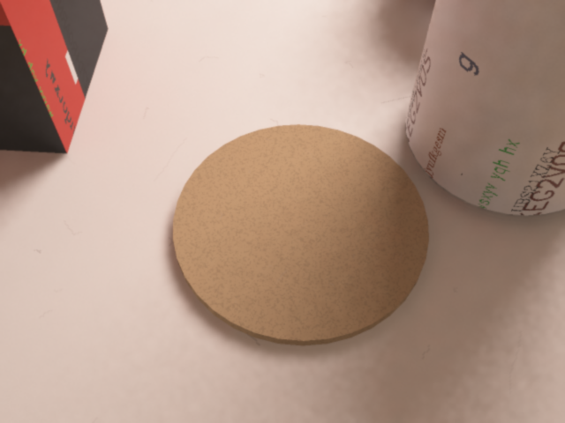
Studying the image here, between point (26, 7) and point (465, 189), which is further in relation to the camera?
point (465, 189)

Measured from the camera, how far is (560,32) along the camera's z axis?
0.152m

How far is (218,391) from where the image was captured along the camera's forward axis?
0.599 ft

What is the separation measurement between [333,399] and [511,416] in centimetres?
5.2

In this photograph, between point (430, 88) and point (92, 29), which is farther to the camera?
point (92, 29)

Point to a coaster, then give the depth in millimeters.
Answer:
[300, 234], 208 millimeters

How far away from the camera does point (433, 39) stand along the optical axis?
0.194 m

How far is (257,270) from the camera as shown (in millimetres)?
201

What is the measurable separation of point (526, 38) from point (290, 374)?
11.4 cm

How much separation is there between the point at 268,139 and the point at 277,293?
0.064 m

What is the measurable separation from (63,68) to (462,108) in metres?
0.139

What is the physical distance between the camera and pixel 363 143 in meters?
0.231

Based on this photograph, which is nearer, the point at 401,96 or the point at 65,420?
the point at 65,420

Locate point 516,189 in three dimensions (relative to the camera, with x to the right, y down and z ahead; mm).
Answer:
(76, -7, 201)

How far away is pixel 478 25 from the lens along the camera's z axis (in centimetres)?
16.7

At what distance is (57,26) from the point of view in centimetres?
21.5

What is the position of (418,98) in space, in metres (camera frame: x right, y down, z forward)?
(0.047, -0.039, 0.214)

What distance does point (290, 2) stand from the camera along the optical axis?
28.2 centimetres
